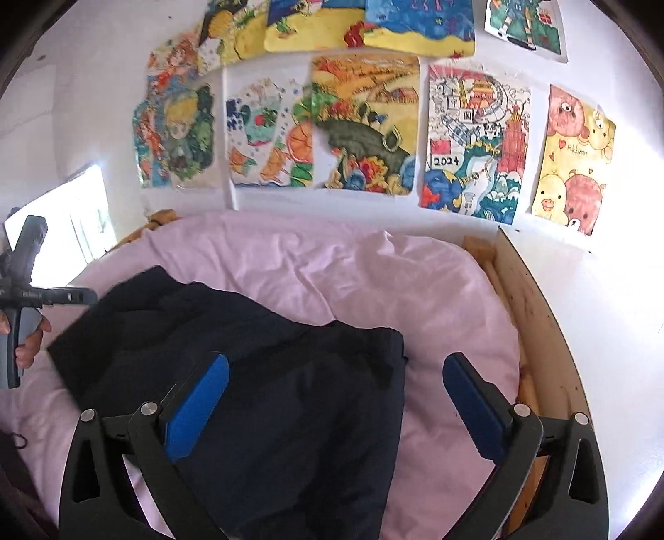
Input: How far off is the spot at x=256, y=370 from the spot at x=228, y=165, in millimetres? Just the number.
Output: 632
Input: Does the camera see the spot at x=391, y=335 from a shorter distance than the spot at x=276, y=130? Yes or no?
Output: Yes.
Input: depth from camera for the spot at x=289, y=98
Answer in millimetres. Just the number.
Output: 517
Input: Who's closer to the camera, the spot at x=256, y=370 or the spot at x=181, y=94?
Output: spot at x=256, y=370
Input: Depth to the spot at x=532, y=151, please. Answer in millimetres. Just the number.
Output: 420
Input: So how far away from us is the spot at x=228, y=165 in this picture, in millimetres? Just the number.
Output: 657
